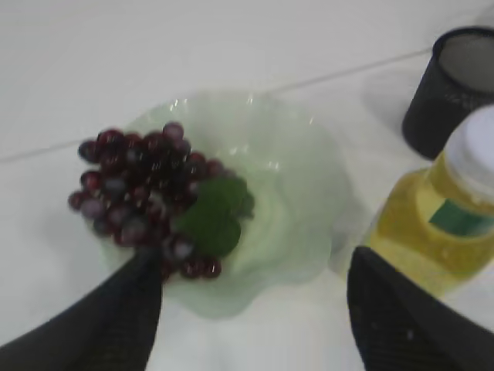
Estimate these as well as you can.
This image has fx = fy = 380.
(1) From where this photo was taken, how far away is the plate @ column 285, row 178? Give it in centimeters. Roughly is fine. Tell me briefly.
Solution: Roughly 36 cm.
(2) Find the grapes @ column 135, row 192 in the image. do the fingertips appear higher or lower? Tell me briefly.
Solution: The fingertips are lower in the image.
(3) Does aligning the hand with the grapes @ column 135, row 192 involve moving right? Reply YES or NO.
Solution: NO.
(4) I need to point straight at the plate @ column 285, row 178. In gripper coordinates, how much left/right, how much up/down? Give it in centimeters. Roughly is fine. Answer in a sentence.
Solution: The alignment correction needed for the plate @ column 285, row 178 in the gripper frame is 3 cm to the right and 6 cm down.
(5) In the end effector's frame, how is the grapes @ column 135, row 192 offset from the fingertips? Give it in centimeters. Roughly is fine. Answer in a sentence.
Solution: Go 9 cm to the left, 5 cm down and 17 cm forward.
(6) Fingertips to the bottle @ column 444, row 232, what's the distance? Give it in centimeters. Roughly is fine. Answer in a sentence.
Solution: The bottle @ column 444, row 232 is 12 cm away.
